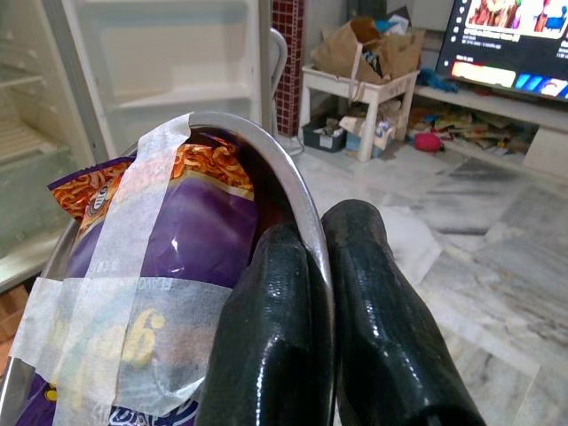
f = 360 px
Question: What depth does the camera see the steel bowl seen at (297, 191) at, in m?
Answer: 0.10 meters

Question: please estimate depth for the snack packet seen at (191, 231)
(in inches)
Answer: 4 inches

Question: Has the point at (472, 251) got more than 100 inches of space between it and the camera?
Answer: no

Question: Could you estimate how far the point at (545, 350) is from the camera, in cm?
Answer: 96 centimeters

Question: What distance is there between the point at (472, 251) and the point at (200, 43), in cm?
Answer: 111 centimeters

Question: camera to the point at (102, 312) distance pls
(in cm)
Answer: 11 centimeters

